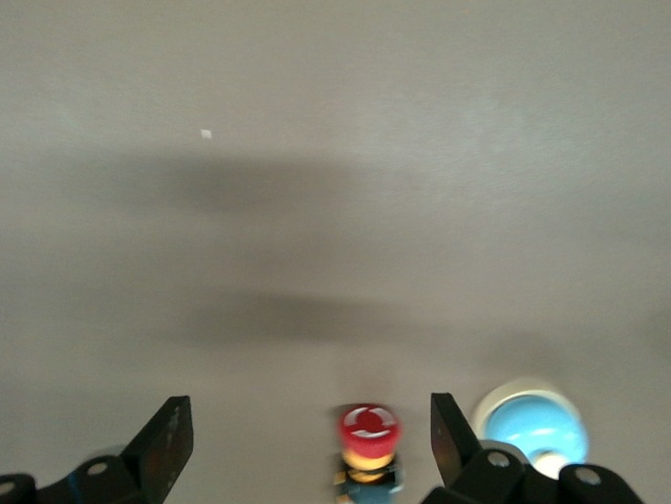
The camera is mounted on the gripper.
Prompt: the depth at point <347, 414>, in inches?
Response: 10.3 inches

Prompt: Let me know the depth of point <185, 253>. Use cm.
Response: 25.3 centimeters

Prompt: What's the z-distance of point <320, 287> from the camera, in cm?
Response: 25.5 centimeters

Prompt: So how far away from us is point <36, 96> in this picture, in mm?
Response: 237 millimeters

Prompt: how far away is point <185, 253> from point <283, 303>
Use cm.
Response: 6.9 centimeters

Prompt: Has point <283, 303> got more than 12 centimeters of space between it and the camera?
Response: yes

